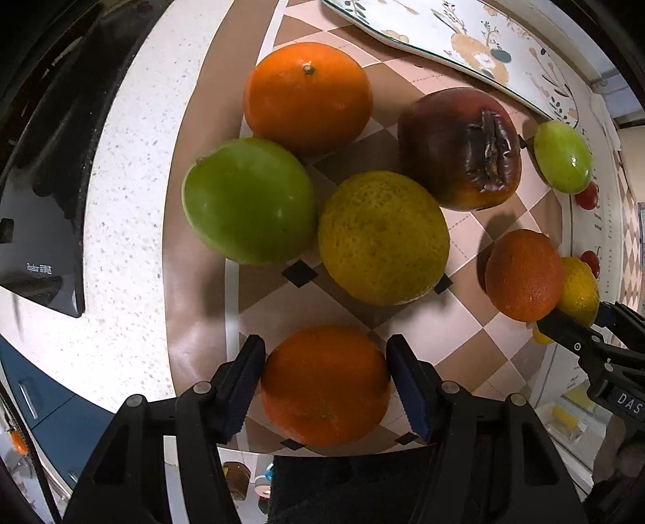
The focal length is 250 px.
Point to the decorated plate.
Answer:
(463, 36)

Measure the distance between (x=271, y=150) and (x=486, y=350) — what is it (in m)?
0.184

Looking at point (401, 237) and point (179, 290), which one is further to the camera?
point (179, 290)

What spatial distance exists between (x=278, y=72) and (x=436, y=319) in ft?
0.515

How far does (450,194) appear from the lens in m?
0.094

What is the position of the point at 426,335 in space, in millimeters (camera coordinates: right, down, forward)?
(64, 39, 141)

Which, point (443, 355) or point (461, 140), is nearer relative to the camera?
point (461, 140)

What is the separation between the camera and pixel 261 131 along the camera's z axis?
0.093 m

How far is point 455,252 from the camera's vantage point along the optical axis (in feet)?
0.450

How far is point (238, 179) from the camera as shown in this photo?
78 millimetres

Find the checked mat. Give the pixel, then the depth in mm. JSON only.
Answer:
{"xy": [476, 322], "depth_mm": 143}

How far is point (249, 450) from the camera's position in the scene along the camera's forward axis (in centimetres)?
14.2

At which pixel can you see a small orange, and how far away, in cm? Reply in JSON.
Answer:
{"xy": [324, 384], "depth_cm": 8.9}

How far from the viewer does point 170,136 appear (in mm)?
118

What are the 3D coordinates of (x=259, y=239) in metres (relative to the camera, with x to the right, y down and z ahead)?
(-0.023, -0.013, 0.087)

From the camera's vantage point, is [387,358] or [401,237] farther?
[387,358]

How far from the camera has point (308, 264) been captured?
0.433 feet

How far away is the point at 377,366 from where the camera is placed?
0.099m

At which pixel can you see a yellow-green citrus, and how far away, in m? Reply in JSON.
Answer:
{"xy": [383, 238], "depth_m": 0.080}

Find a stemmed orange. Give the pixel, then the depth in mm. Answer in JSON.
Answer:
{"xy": [307, 97], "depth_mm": 80}

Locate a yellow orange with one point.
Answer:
(579,290)

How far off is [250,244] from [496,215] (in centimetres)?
15.7

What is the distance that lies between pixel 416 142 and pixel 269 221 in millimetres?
71
